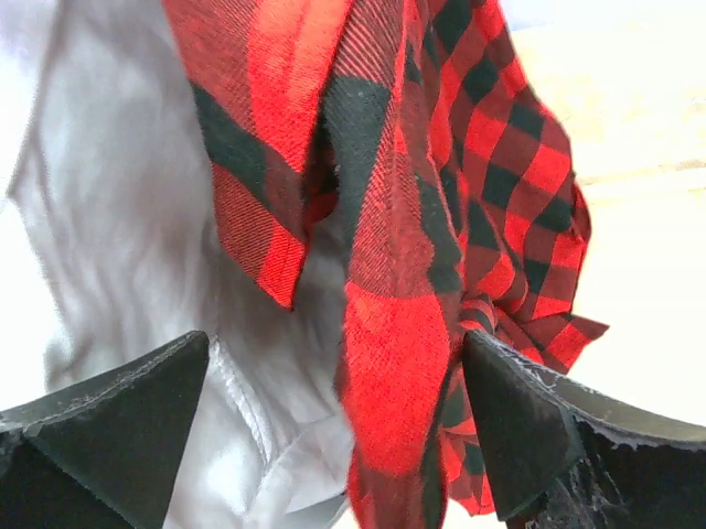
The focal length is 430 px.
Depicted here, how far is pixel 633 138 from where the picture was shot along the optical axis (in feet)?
1.753

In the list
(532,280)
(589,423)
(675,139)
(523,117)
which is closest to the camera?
(589,423)

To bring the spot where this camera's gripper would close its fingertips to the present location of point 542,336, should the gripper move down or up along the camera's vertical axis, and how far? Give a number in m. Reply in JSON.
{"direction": "down", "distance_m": 0.051}

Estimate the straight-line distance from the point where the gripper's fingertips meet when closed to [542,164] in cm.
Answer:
36.3

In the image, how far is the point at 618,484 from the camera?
0.063m

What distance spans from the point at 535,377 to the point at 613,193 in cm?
48.2

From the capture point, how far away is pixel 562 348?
18.48 inches

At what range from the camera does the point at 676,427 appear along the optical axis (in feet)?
0.223

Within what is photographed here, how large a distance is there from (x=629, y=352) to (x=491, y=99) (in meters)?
0.340

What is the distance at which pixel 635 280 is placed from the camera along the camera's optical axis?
0.511 meters

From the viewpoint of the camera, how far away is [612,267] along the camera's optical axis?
517 mm

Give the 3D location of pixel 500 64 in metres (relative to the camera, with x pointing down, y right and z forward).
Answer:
(-0.180, 0.125, 0.375)

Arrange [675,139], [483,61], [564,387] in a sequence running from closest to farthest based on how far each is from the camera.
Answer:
[564,387] → [483,61] → [675,139]

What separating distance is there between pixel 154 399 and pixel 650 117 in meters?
0.639

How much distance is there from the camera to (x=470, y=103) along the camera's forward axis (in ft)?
1.251

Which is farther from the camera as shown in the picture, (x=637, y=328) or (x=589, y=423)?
(x=637, y=328)

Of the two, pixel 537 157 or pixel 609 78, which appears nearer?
pixel 537 157

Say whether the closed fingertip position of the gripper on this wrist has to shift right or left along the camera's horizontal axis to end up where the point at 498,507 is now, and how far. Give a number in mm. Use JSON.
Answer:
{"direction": "right", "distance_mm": 46}

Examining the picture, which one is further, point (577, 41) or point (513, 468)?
point (577, 41)

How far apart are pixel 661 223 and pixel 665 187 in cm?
4.6

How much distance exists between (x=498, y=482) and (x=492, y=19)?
354mm

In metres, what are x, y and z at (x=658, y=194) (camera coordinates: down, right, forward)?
(-0.090, 0.367, 0.520)

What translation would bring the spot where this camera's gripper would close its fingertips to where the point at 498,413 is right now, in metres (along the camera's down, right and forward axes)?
(0.014, 0.045, -0.035)

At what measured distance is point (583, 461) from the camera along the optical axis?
0.238ft

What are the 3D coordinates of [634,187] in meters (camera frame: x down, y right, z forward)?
(-0.092, 0.318, 0.488)

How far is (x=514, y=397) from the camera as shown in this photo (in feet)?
0.334
